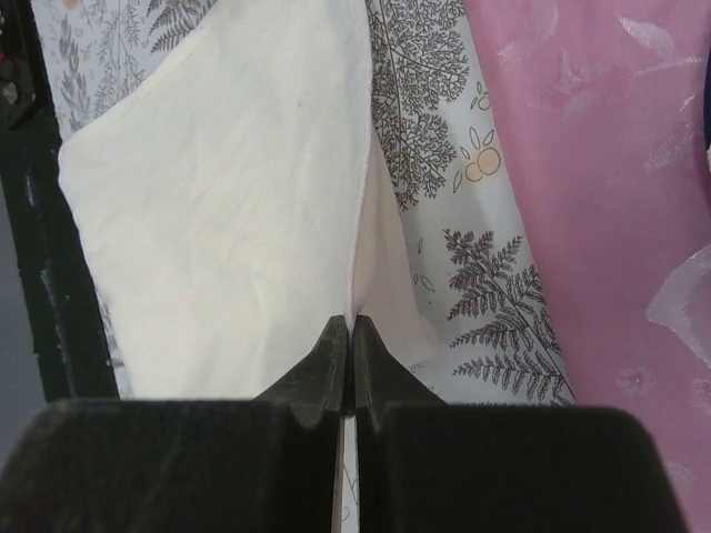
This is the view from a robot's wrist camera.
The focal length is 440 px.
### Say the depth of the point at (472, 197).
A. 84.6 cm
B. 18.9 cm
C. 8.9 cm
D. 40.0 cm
B

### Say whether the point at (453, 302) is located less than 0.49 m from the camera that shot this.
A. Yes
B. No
A

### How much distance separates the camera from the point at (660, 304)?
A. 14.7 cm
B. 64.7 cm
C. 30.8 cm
A

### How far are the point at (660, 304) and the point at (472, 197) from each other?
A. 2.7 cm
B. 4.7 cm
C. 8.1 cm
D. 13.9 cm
C

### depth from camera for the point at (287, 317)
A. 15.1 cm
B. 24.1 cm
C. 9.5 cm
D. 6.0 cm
B

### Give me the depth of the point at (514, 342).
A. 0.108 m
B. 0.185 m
B

